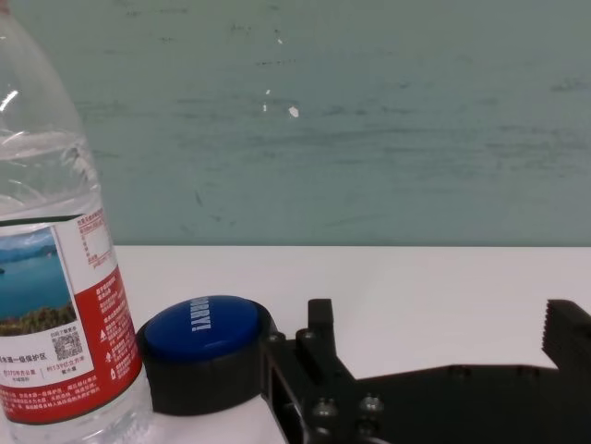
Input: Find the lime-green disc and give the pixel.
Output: Can't see any lime-green disc.
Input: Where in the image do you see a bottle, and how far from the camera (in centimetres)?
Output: 65,296, 22.9 cm
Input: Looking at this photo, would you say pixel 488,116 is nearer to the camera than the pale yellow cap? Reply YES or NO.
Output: Not in the image.
